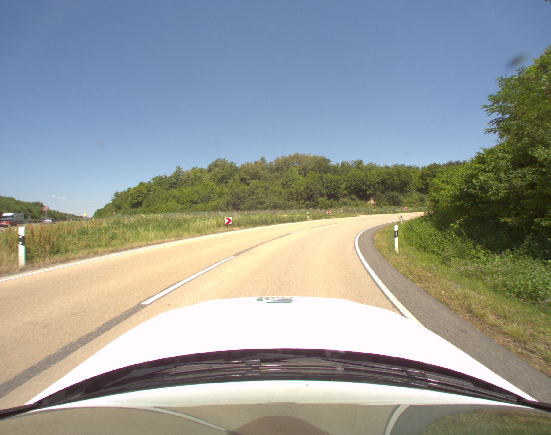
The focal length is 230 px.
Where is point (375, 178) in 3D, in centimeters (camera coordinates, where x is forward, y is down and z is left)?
(6745, -1133, -2941)

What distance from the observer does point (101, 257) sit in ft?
22.5

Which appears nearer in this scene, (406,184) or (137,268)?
(137,268)

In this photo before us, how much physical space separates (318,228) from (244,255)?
1117 cm

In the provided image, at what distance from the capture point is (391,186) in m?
67.4

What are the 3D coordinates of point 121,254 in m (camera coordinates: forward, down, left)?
(7.34, 1.20, 5.00)

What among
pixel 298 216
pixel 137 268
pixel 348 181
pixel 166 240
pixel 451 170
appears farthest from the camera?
pixel 348 181

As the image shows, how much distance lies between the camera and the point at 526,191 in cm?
624

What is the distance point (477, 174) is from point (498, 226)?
7.05 feet

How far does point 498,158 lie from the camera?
7828mm

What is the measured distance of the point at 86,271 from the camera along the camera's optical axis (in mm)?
5429

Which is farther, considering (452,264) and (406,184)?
(406,184)

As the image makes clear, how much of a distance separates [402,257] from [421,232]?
17.8ft

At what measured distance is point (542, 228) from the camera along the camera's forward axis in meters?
5.98

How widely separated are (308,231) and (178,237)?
841cm

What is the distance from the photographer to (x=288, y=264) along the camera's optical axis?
20.8 feet

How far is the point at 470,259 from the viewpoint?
638 cm

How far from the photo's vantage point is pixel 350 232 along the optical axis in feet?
49.6

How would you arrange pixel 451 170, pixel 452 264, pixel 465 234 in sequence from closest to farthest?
pixel 452 264 < pixel 465 234 < pixel 451 170

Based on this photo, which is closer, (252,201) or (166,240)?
(166,240)

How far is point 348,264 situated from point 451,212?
8.62 m

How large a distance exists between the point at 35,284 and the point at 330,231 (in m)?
14.5

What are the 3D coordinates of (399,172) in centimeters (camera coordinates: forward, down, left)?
(6554, -1266, -3569)
